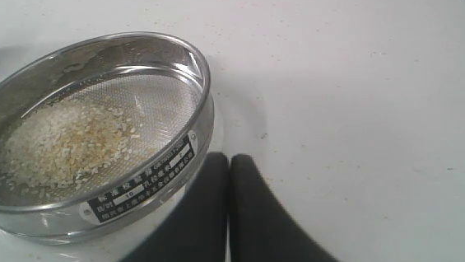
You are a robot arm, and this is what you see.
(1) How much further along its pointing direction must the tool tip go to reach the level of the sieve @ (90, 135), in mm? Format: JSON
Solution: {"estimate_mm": 205}
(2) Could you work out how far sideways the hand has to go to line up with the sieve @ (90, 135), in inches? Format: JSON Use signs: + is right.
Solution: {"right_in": -4.5}
